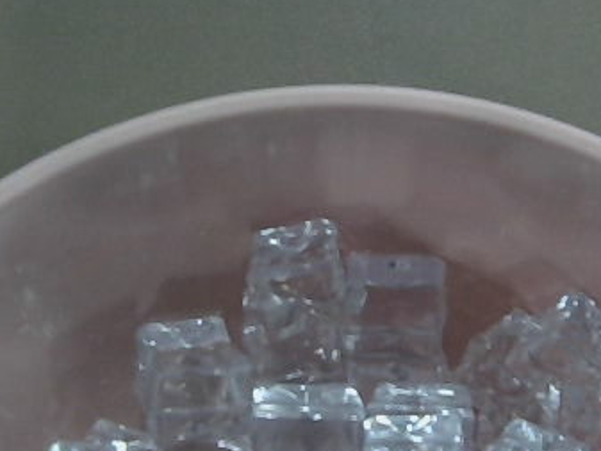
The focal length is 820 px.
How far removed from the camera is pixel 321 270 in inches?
7.17

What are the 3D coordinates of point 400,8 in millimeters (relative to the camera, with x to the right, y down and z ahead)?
(28, -61, 231)

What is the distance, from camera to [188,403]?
0.190 meters

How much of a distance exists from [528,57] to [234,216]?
10.8 cm

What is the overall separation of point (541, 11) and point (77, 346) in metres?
0.153

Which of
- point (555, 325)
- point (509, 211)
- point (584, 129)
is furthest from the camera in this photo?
point (584, 129)

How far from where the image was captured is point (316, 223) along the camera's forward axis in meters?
0.178

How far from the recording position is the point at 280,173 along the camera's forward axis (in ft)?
0.506

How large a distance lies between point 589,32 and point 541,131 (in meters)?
0.116

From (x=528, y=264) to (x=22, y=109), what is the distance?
14.5 cm

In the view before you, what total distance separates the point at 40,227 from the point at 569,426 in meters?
0.116

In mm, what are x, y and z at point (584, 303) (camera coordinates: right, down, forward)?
(60, 17, 173)

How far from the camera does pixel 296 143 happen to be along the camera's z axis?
0.469 ft

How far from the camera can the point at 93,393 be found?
19.6 centimetres

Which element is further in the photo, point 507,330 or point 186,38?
point 186,38

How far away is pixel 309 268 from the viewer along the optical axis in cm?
18.2

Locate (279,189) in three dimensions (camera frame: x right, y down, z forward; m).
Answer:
(-0.004, -0.007, 0.161)

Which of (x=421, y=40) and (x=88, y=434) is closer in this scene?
(x=88, y=434)

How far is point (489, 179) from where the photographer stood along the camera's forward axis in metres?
0.146

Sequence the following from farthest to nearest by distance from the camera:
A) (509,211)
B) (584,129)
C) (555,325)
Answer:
(584,129) > (555,325) > (509,211)

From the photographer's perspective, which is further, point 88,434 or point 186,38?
point 186,38

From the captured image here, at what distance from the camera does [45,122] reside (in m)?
0.232
